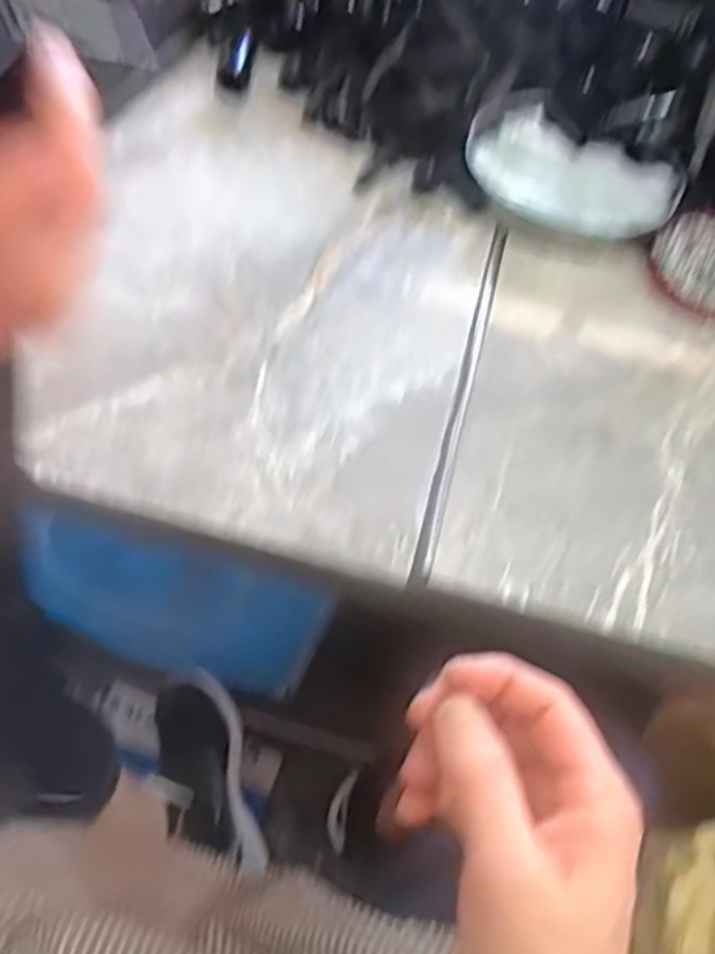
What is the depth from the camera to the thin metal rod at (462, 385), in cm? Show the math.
Opposite edges: (502, 225), (417, 585)
Physical size across the line of sight: about 20.9 cm
Apparent size = sqrt((502 - 417)^2 + (585 - 225)^2) = 370 px
Focal length: about 780 px
Depth = focal length * physical size / apparent size = 780 * 20.9 / 370 = 44.1 cm
